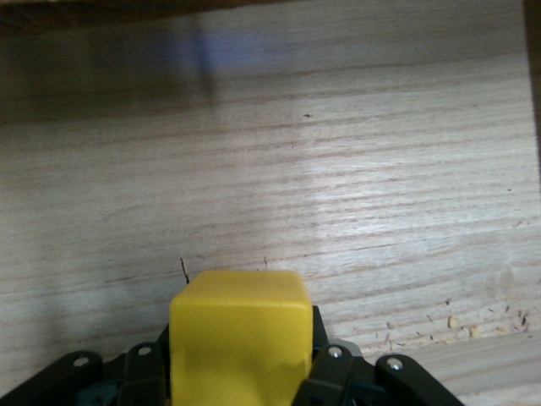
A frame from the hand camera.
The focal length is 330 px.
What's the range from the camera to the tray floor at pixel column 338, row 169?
6.3 in
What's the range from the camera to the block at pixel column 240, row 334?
4.3 in
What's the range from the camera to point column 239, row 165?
6.2 in
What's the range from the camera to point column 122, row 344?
6.2 in
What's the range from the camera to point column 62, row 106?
6.0 in
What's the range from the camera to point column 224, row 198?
6.2 in
